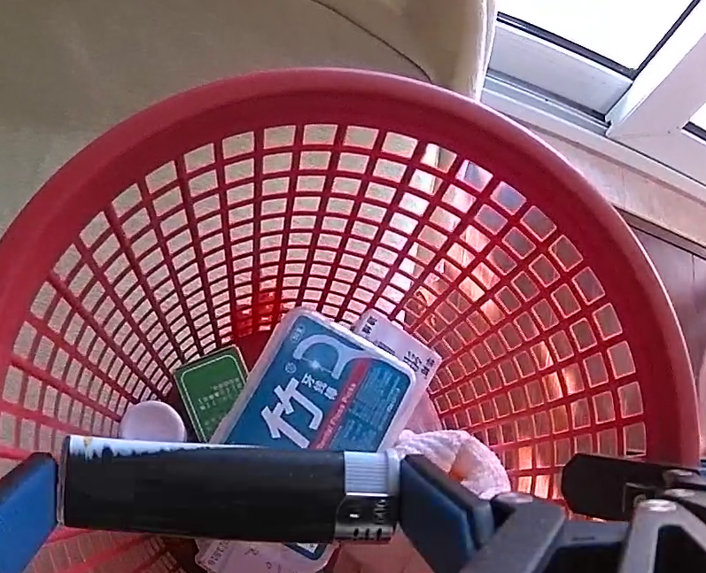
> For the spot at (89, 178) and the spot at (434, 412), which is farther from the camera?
The spot at (434, 412)
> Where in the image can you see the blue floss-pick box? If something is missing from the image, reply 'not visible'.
(316, 391)
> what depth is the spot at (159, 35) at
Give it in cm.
About 41.6cm
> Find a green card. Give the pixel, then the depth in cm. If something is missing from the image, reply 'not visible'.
(207, 391), 26.5cm
